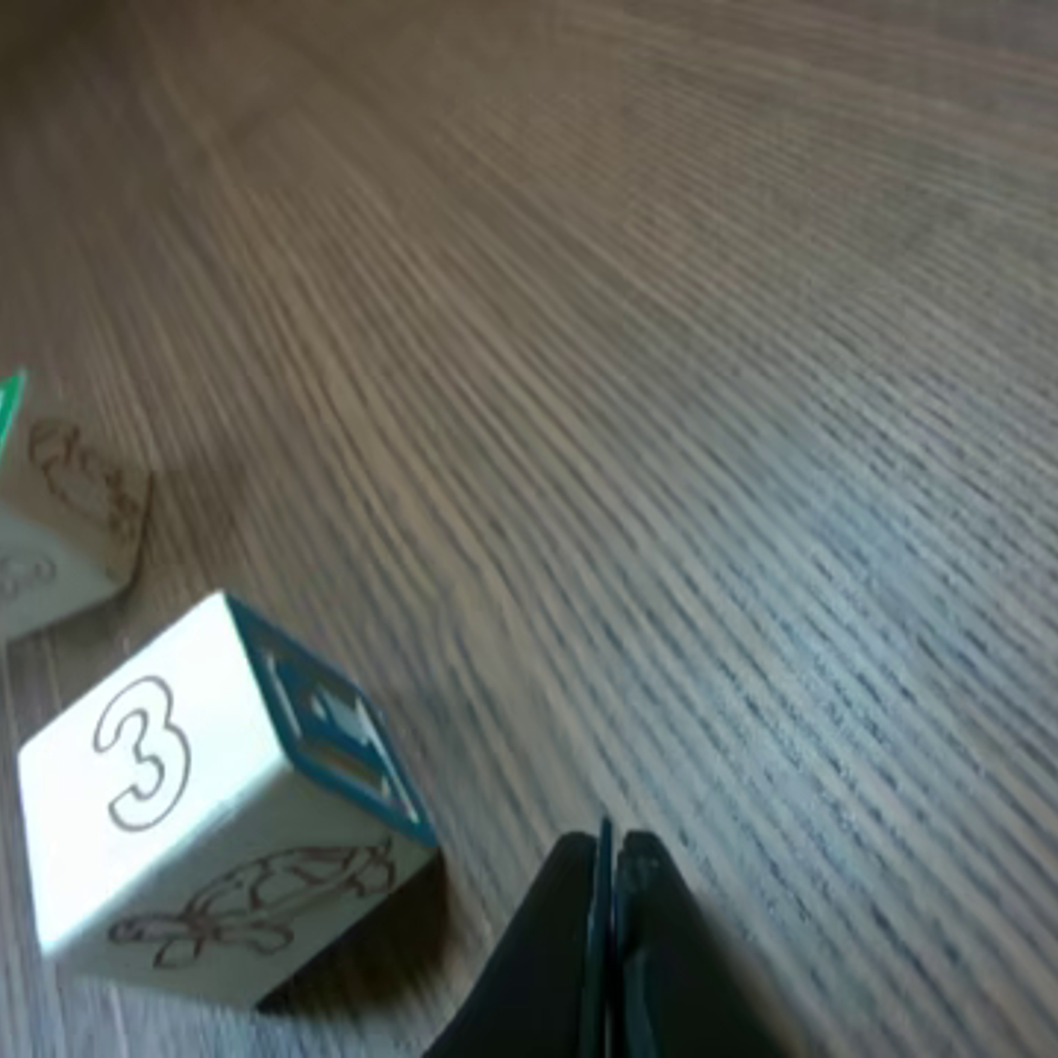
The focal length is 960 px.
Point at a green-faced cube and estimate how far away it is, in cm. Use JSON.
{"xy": [7, 515], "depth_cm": 15.2}
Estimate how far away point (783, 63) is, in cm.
18.0
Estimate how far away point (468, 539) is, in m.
0.143
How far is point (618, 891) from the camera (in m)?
0.080
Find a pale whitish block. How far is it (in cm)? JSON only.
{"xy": [227, 824], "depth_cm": 9.2}
